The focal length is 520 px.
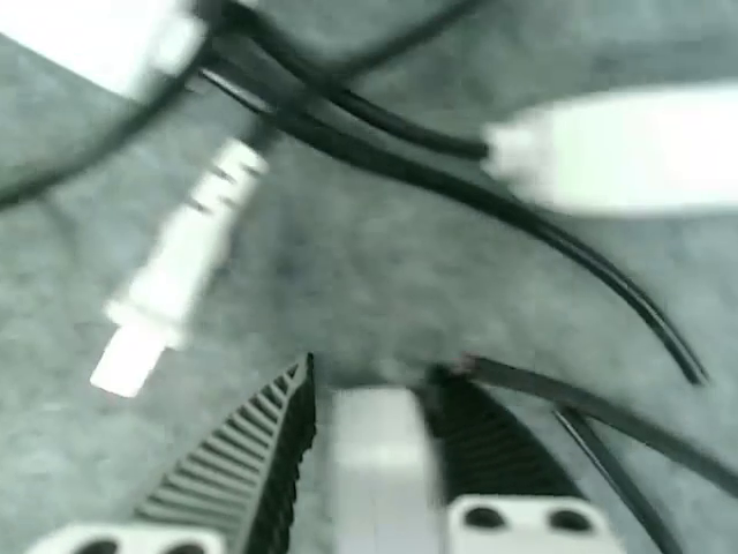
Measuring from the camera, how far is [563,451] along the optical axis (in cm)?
12.9

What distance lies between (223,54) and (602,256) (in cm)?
8.7

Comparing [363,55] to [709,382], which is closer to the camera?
[363,55]

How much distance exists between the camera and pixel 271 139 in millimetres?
101

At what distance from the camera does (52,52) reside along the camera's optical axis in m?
0.091

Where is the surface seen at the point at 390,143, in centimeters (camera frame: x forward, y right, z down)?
(10.4, 0.7, -2.5)

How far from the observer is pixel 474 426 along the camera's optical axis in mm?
93

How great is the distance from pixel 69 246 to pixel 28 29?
3.8 cm

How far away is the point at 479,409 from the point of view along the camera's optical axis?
98 mm

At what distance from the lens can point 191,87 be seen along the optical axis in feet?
0.315

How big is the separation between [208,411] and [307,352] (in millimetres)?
25

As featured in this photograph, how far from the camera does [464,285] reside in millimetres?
112

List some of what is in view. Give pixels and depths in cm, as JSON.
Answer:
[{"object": "loose white plug", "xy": [174, 266], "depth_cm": 9.4}]

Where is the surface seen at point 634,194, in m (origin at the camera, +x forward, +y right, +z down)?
(0.105, 0.055, -0.015)

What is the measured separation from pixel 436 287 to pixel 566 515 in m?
0.050

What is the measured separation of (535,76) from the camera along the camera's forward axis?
0.343 feet

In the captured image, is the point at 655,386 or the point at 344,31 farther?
the point at 655,386
